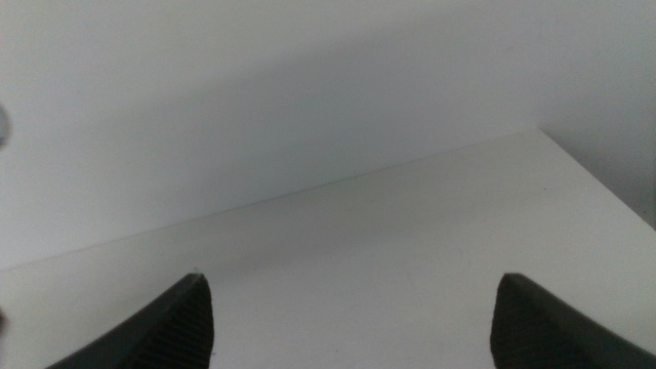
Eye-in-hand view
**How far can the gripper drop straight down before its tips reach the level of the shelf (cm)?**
roughly 19.1 centimetres

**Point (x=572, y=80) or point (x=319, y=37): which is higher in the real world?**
point (x=319, y=37)

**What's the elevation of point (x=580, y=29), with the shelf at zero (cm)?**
roughly 11.7 centimetres

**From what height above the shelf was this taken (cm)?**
roughly 26.9 centimetres

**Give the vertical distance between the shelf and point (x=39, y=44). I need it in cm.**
roughly 28.9 centimetres

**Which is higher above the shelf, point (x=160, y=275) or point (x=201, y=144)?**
point (x=201, y=144)

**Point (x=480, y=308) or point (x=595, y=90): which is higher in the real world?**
point (x=595, y=90)

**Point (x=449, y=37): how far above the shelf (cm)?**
roughly 15.3 centimetres

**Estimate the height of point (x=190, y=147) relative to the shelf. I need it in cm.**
roughly 11.0 centimetres

